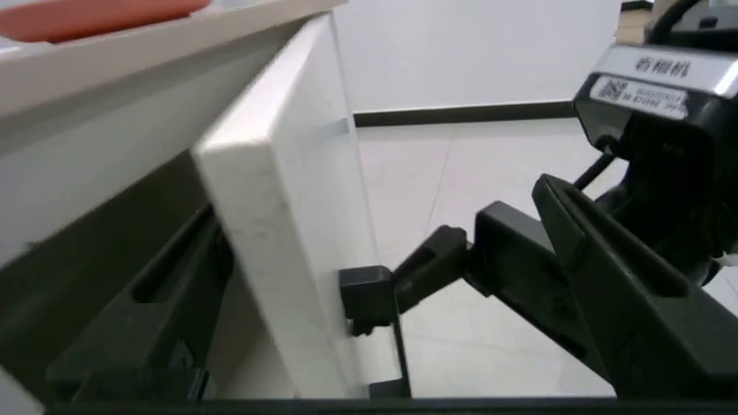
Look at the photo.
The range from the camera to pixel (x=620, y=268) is 0.08 m.
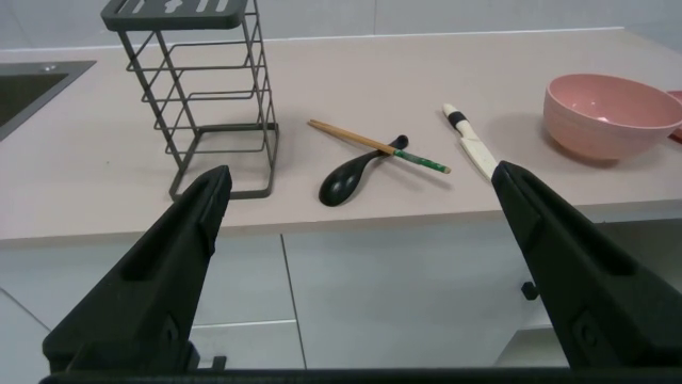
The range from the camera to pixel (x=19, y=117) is 0.57 m.
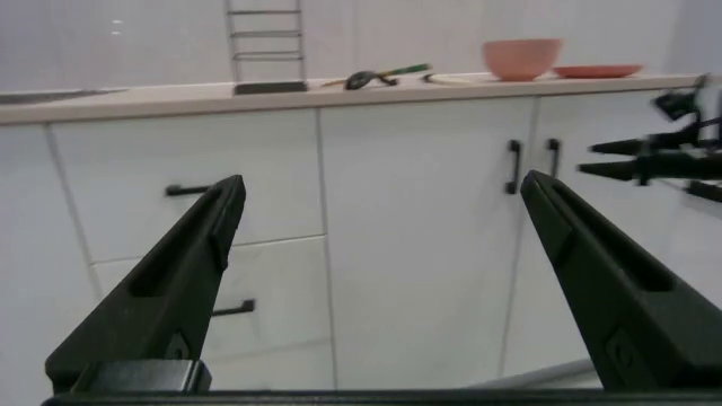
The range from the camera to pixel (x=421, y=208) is 0.69 m.
